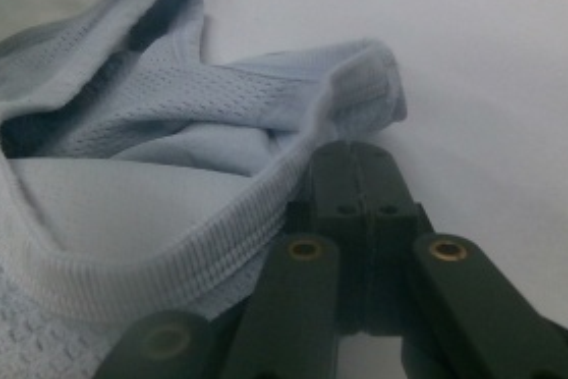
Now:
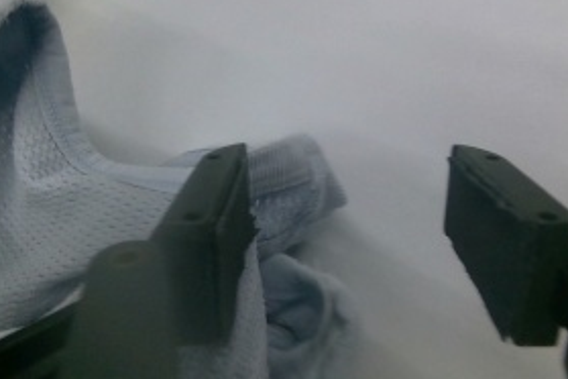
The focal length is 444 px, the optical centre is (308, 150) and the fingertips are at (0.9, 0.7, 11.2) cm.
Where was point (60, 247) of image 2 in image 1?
[150, 104]
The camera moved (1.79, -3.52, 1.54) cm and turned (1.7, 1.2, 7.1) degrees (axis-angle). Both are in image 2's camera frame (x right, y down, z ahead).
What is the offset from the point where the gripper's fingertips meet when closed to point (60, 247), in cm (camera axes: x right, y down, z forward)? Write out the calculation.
Match in image 1: (150, 104)
Lens distortion: small
With the camera's turn undone = (150, 104) rotated by (-1.7, -1.2, -7.1) degrees = (136, 137)
Shift in y = 137 - 247 = -110 px
Pixels from centre = 137 - 150 = -13 px
Depth = (focal length * move down - pixels from centre * move ahead) / shift = (444 * (-3.52) - (-13) * 1.54) / (-110) = (-1562.88 - (-20.02)) / (-110) = -1542.86 / (-110) = 14.0 cm
Right of the camera = (x - centre x) * depth / focal length = (60 - 308) * 14.0 / 444 = -7.8 cm
Down from the camera = (y - centre y) * depth / focal length = (247 - 150) * 14.0 / 444 = 3.1 cm
Offset = (right, down, depth) - fingertips = (-7.8, 3.1, 14.0) - (0.9, 0.7, 11.2) = (-8.7, 2.4, 2.8) cm
Would the fingertips close on that exact spot? no
